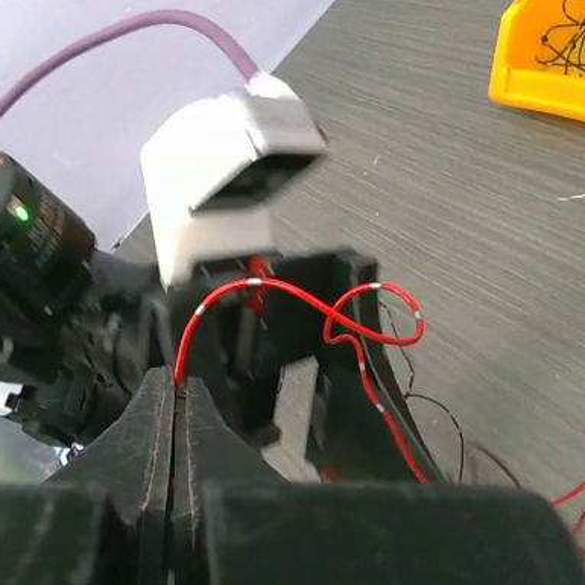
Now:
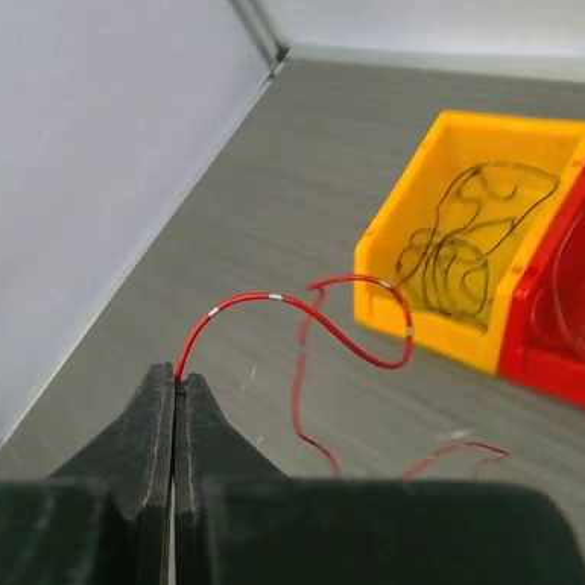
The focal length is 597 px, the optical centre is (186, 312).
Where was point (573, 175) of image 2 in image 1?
out of view
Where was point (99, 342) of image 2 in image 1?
hidden
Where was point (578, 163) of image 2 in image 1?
out of view
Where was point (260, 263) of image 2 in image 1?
[394, 66]
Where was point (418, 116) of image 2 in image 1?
out of view
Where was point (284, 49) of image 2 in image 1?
out of view
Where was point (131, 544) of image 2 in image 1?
on the gripper
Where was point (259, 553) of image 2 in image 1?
on the gripper
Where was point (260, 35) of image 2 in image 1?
out of view
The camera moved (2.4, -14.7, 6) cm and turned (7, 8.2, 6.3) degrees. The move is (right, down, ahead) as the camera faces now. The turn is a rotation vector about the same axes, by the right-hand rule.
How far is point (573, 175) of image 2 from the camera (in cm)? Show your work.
Same point in image 1: out of view, so can't triangulate
Depth by eye ≈ 39.1 cm
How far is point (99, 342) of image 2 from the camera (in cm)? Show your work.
Same point in image 1: hidden, so can't triangulate
Depth by eye ≈ 69.7 cm
